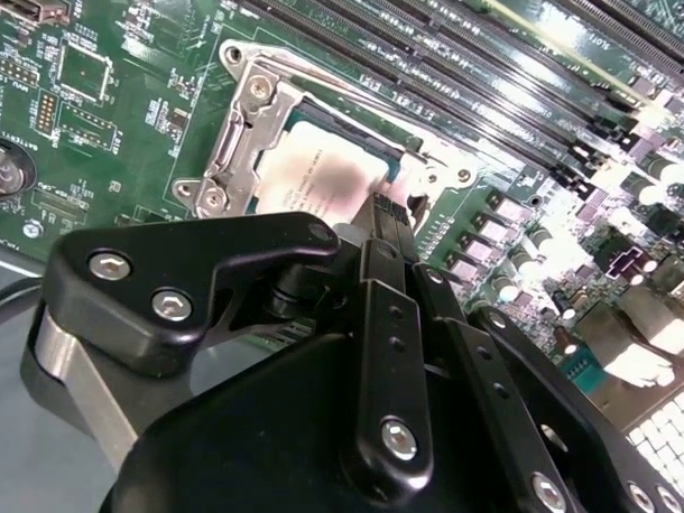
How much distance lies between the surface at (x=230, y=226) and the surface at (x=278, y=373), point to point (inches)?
1.5 in.
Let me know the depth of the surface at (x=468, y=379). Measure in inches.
3.4 in.
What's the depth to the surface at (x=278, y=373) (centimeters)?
7.4 cm.
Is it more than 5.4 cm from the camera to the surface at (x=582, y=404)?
Yes.
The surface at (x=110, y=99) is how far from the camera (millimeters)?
157 mm.
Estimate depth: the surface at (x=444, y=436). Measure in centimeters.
7.8 cm.
